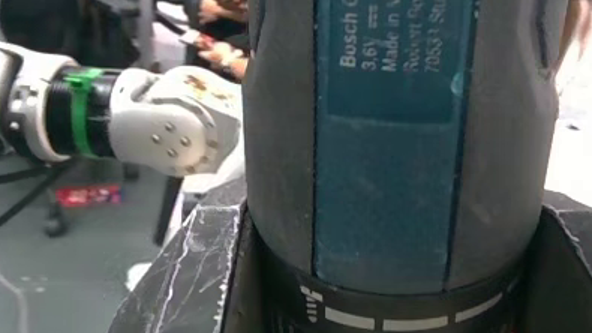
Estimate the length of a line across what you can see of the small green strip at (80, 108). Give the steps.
Actual size ≈ 4.9 cm
Endpoints: (77, 148), (84, 70)
Size in pixels = √((84 - 77)² + (148 - 70)²) = 78 px
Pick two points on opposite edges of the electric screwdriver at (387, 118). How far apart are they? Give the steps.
Actual size ≈ 3.6 cm
Endpoints: (245, 118), (555, 118)
Size in pixels = 555 - 245 = 310 px
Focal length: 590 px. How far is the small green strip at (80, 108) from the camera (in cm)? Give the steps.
Distance = focal length · actual size / size in pixels = 590 · 4.9 / 78 = 37.1 cm
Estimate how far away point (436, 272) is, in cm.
6.8
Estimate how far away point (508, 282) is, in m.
0.075
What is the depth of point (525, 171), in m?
0.067
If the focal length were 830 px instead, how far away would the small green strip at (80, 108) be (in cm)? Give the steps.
Distance = focal length · actual size / size in pixels = 830 · 4.9 / 78 = 52.1 cm
